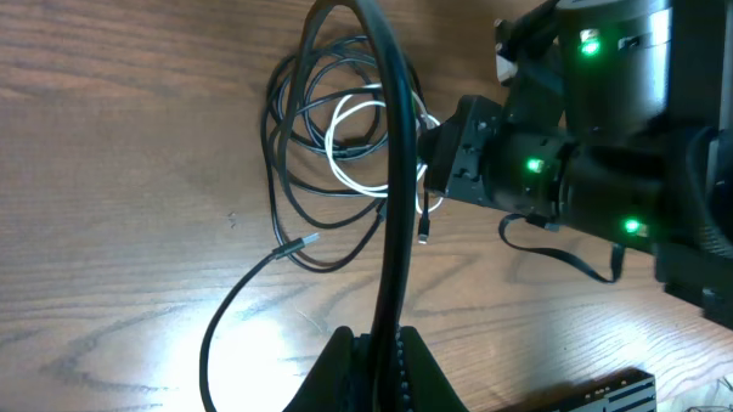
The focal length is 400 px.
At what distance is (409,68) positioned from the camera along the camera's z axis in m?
0.415

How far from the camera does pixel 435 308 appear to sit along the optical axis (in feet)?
1.423

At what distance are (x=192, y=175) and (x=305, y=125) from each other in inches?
4.36

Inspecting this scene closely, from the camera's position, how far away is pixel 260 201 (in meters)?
0.369

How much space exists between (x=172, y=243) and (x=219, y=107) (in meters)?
0.126

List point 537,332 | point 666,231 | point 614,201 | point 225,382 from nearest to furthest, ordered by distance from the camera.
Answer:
1. point 666,231
2. point 614,201
3. point 225,382
4. point 537,332

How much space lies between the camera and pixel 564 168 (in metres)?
0.203

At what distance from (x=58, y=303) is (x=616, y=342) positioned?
640 millimetres

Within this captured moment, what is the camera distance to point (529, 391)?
0.481 m

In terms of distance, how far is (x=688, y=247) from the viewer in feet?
0.475

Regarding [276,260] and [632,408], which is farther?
[632,408]

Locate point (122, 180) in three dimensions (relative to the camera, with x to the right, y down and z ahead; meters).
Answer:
(-0.202, -0.021, 0.331)

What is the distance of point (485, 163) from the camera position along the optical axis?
0.246 metres

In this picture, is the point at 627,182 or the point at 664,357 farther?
the point at 664,357

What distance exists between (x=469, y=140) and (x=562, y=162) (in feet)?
0.185

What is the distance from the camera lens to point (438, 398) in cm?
6.1

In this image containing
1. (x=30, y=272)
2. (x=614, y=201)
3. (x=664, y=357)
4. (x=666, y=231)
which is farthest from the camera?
(x=664, y=357)

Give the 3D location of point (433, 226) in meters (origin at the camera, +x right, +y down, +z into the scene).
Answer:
(0.073, 0.023, 0.431)

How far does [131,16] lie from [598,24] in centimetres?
35.0

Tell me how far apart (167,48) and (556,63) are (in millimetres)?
309

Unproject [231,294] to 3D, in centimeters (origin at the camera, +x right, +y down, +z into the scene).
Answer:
(-12.3, 8.1, 36.1)

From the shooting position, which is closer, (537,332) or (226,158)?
(226,158)

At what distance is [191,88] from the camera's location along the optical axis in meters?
0.348
